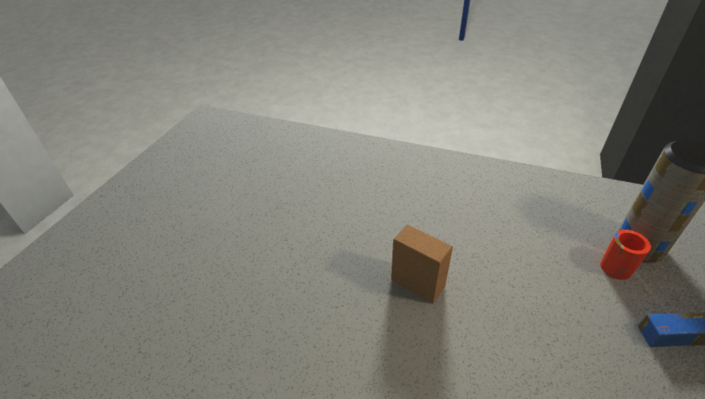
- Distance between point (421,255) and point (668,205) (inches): 10.0
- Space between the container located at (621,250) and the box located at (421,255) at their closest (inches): 7.0
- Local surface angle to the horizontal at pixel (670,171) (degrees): 90
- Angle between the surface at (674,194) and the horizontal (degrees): 90
